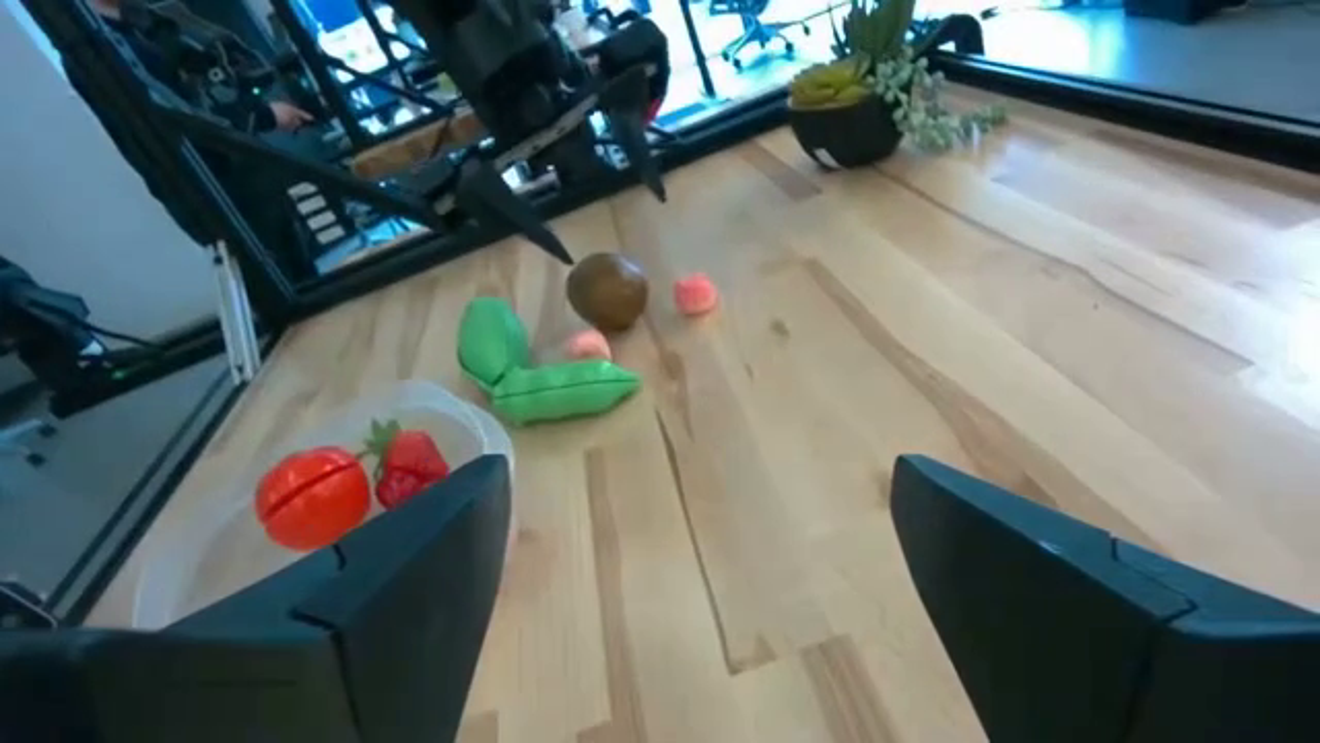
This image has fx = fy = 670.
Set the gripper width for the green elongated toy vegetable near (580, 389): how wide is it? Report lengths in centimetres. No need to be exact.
Approx. 3 cm.
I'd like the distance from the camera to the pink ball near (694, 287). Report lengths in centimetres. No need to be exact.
Approx. 43 cm.
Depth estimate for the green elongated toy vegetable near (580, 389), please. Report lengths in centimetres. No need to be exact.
Approx. 38 cm.
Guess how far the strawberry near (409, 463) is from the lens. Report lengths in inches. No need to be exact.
Approx. 14 in.
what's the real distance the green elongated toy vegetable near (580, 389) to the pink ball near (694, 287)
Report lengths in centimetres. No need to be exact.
Approx. 10 cm.
